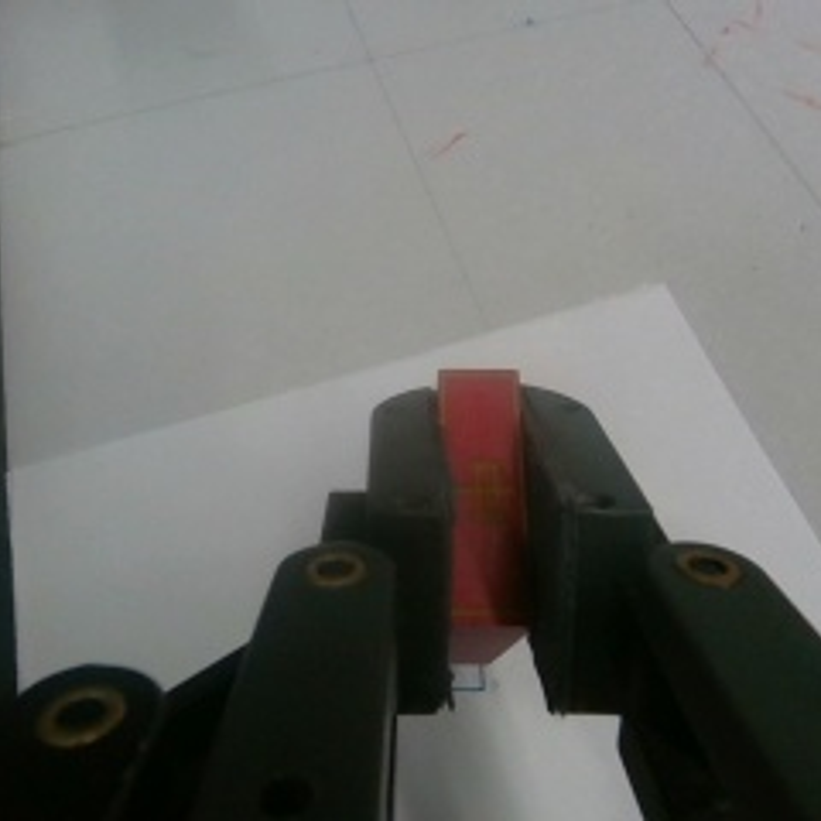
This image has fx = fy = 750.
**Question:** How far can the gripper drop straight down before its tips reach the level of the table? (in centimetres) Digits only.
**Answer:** 3.8

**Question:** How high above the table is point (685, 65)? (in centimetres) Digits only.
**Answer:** 0.0

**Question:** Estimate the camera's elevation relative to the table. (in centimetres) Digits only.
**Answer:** 14.0

